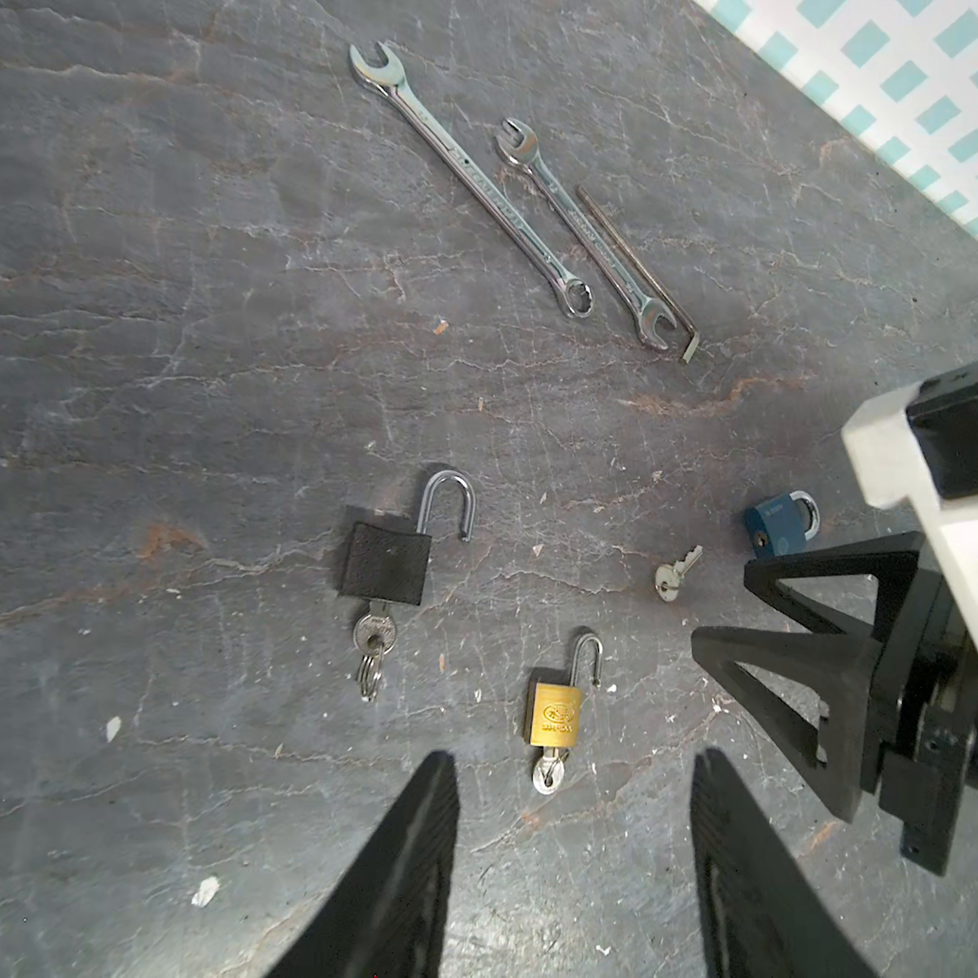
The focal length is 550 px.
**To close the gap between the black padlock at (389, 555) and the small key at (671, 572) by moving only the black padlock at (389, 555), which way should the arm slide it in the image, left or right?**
Right

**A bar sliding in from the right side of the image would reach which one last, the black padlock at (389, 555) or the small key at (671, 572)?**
The black padlock

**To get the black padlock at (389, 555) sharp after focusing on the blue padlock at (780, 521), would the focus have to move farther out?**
No

